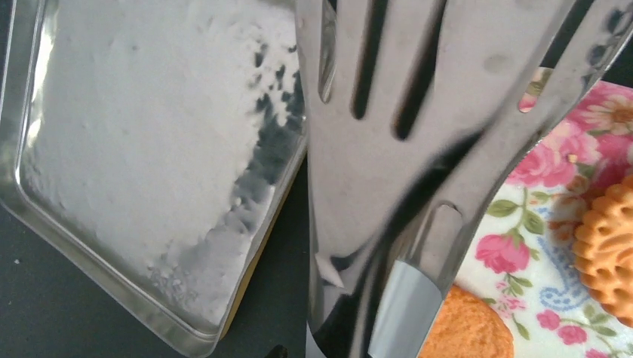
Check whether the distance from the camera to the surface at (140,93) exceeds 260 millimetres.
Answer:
No.
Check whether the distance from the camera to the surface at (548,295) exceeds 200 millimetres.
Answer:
No.
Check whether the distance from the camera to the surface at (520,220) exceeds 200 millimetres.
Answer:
No.
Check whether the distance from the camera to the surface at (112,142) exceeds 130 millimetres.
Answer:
Yes.
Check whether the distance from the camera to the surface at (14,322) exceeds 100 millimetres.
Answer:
Yes.
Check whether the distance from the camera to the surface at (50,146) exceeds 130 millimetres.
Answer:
Yes.
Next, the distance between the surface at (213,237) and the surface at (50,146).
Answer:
About 128 millimetres.
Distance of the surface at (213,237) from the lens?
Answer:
About 159 millimetres.
